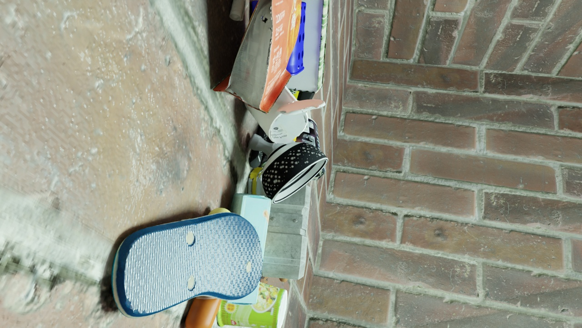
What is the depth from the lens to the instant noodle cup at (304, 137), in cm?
88.7
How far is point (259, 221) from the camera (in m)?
0.663
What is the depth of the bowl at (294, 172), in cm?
71.0
